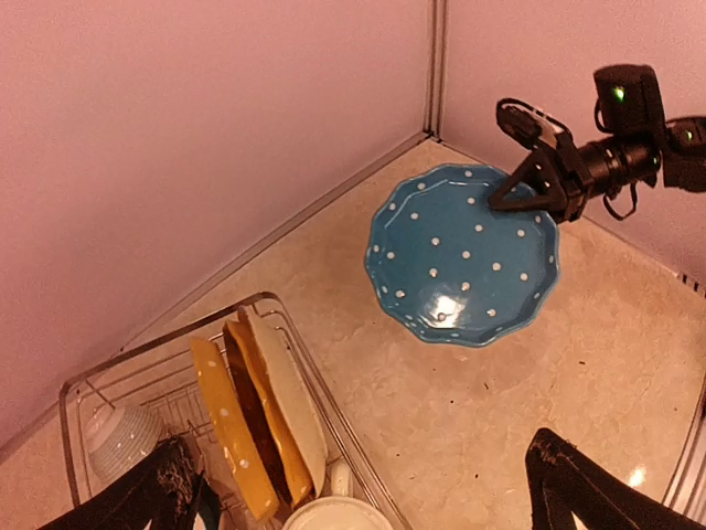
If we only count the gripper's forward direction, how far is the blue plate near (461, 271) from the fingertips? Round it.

The blue plate near (461, 271): 0.27 metres.

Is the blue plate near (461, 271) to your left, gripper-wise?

no

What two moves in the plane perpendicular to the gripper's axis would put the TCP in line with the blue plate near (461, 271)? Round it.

Move the gripper 0.10 metres to the right and 0.08 metres down.

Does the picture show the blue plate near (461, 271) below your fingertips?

No.

